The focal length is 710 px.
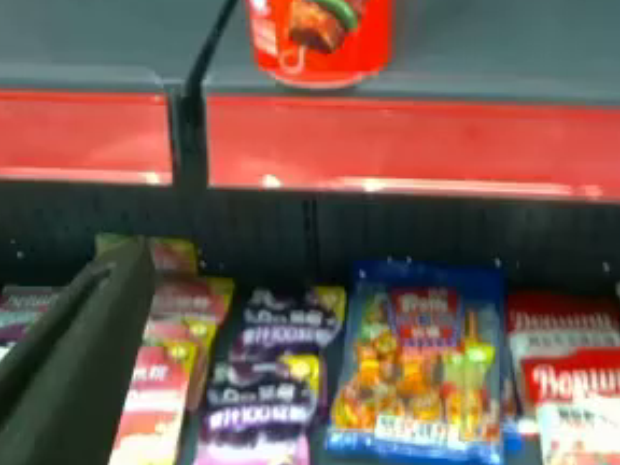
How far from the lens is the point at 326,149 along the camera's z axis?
0.322 metres

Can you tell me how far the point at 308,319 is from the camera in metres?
0.729

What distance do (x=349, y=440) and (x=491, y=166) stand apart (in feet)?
1.219

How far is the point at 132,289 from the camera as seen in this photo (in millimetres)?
120

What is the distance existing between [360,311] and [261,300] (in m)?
0.115

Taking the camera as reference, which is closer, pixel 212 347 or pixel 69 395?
pixel 69 395

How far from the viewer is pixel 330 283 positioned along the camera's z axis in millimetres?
794

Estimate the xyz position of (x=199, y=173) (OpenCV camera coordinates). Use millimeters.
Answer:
(-52, -27, 345)

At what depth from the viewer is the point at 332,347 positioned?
0.705 metres

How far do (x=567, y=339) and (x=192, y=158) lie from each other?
1.578 ft

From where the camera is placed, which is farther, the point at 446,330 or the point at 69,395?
the point at 446,330

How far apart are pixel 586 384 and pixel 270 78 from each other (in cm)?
45.1

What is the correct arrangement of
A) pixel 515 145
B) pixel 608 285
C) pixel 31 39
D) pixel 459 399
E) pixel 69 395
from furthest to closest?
pixel 608 285 → pixel 459 399 → pixel 31 39 → pixel 515 145 → pixel 69 395

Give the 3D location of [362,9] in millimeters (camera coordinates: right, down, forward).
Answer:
(23, -93, 305)

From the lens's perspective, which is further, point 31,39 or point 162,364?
point 162,364

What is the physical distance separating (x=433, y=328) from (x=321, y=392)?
0.128 metres

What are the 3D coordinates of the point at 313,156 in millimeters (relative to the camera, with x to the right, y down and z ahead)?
(2, -34, 324)

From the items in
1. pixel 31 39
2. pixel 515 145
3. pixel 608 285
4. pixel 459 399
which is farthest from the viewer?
pixel 608 285

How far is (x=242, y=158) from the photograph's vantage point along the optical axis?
0.328m

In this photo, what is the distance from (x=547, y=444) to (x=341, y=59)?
1.442 feet

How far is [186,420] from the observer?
0.664 meters

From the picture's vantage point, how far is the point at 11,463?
3.20 inches

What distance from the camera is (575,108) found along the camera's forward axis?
0.306 meters
